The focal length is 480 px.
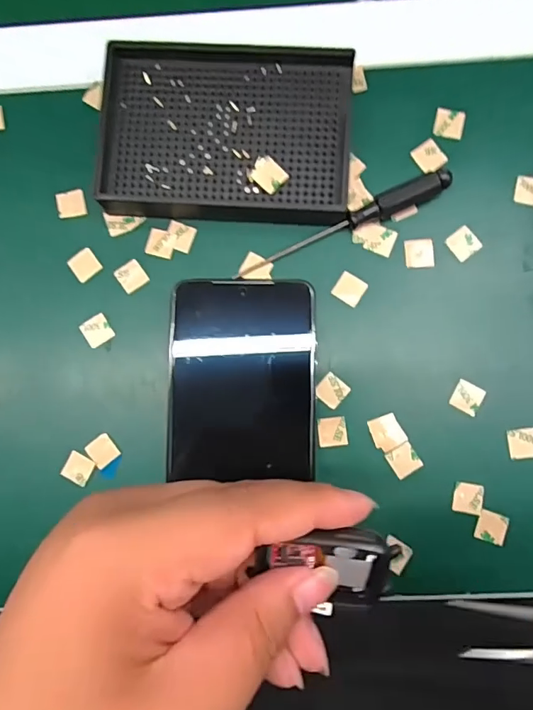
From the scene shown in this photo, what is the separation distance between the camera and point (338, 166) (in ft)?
0.865

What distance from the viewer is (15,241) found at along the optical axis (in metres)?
0.288

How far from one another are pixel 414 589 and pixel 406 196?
0.693ft

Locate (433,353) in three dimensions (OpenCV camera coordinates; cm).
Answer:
(9.2, -0.1, 26.6)

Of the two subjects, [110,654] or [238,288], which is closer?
[110,654]

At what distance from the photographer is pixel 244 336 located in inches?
10.14

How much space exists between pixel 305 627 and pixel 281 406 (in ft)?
0.360

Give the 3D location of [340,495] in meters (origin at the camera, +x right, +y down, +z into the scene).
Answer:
(0.023, 0.044, 0.152)

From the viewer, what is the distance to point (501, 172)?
0.892 ft

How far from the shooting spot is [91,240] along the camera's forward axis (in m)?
0.281

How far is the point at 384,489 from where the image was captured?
261mm

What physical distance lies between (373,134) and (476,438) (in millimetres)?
181

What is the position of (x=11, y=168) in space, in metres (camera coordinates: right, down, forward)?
(-0.153, -0.112, 0.289)

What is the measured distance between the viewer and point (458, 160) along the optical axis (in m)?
0.274

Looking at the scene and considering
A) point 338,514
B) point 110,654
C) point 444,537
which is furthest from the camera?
point 444,537

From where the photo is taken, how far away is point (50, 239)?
28.6 cm

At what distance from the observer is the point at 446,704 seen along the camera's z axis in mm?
212

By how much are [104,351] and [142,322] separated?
0.028m

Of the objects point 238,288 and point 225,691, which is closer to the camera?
point 225,691

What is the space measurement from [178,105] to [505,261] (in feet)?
0.666

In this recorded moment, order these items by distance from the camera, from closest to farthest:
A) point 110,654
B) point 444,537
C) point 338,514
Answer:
point 110,654, point 338,514, point 444,537

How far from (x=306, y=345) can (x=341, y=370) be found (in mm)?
28
